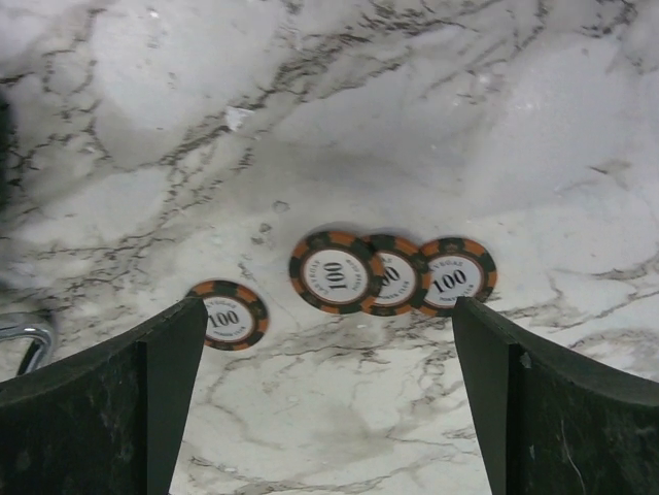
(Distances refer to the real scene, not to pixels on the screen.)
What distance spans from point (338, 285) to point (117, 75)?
11.1 cm

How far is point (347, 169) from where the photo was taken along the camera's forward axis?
0.166 metres

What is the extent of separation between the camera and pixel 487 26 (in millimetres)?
137

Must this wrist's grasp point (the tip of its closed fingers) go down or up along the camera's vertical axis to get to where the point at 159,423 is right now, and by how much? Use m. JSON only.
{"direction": "down", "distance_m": 0.024}

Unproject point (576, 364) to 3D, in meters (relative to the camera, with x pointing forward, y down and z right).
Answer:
(0.086, 0.023, 0.049)

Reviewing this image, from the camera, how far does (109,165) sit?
0.560 feet

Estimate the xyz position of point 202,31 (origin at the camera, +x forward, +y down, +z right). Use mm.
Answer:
(144, -69, -40)

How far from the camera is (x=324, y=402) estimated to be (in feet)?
0.779

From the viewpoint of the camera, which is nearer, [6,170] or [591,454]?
[591,454]

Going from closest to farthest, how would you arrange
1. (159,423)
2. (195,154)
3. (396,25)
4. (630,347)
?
(159,423)
(396,25)
(195,154)
(630,347)

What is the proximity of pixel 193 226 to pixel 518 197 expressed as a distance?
12.9cm

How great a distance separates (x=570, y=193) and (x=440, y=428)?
0.147 m

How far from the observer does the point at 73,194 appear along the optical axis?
0.178 meters

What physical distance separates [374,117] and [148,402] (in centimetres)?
11.2

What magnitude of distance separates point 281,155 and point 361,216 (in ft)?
0.127

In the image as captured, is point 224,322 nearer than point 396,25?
No

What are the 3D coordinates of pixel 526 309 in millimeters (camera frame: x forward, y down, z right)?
(196, 28, 88)

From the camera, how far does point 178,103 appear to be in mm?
157

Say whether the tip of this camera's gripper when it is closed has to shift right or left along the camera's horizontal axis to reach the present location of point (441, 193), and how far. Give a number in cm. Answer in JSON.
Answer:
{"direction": "right", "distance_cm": 4.2}

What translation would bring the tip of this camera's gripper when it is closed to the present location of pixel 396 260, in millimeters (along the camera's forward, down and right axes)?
(32, -14, 27)

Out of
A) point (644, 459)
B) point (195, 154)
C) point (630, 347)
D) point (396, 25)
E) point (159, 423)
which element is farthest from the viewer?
point (630, 347)

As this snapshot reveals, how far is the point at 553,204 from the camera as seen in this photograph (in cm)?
16.8

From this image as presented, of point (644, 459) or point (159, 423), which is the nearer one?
point (644, 459)

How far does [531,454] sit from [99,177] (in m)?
0.169

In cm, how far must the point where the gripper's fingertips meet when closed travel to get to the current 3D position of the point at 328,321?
5.9

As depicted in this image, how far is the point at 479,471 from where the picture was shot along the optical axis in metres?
0.265

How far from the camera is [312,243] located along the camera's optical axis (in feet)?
0.593
